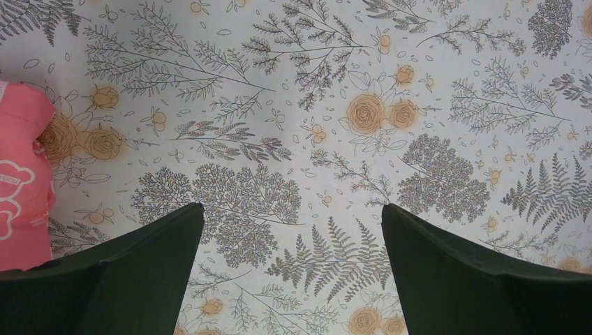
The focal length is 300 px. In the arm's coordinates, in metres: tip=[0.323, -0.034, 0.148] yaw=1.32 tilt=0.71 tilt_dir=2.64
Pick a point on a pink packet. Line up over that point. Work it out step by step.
Pink packet: pixel (27, 195)
Where the gripper would land: (263, 163)
Gap right in the picture ~ -0.172 m
Gap up in the picture ~ -0.011 m
Picture right, in the arm's axes = (cos(yaw), sin(yaw)) = (cos(1.32), sin(1.32)) = (0.248, 0.969)
Picture up, in the arm's axes = (-sin(yaw), cos(yaw)) = (-0.969, 0.248)
Move = gap right * picture right + gap up * picture up = -0.172 * (0.248, 0.969) + (-0.011) * (-0.969, 0.248) = (-0.032, -0.169) m
Target = tip + move = (0.323, -0.034) + (-0.032, -0.169) = (0.291, -0.203) m
Length of the move = sqrt((-0.032)**2 + (-0.169)**2) = 0.172 m
Already lined up (within 0.02 m)? 0.172 >= 0.02, so no
